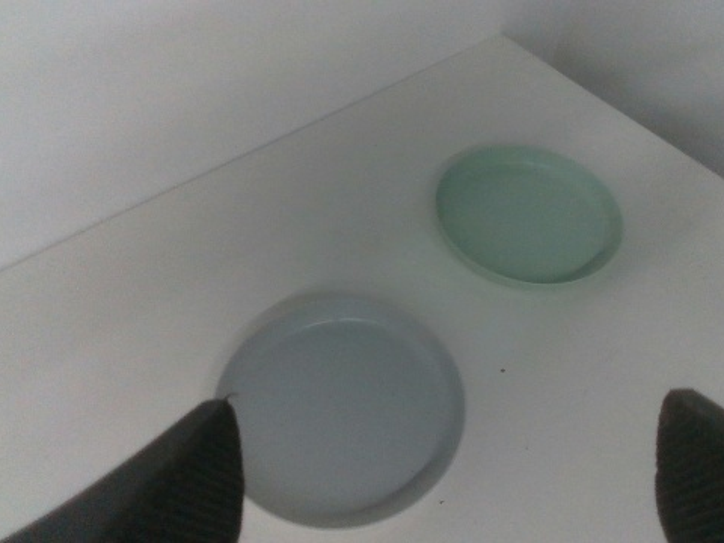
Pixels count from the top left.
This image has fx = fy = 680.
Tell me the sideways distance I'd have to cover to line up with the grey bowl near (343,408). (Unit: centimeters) 6.7 cm left
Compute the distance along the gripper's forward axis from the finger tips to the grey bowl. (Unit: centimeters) 35.1 cm
